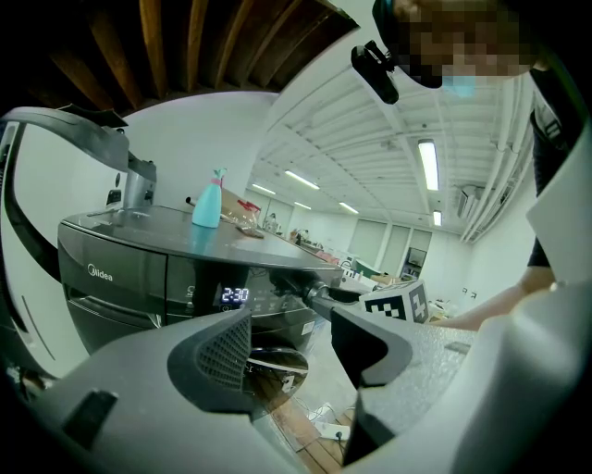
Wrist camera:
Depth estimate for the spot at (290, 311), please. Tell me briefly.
Somewhere near 26 centimetres.
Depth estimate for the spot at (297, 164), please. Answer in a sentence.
It's 371 centimetres away.
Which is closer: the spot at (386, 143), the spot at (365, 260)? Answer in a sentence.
The nearer one is the spot at (386, 143).
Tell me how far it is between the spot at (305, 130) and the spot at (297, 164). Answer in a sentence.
I'd say 155 centimetres.
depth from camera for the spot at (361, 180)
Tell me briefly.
About 339 centimetres from the camera.
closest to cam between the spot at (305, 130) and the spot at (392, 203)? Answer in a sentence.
That's the spot at (305, 130).
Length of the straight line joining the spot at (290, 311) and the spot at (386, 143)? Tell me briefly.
Looks like 210 centimetres.
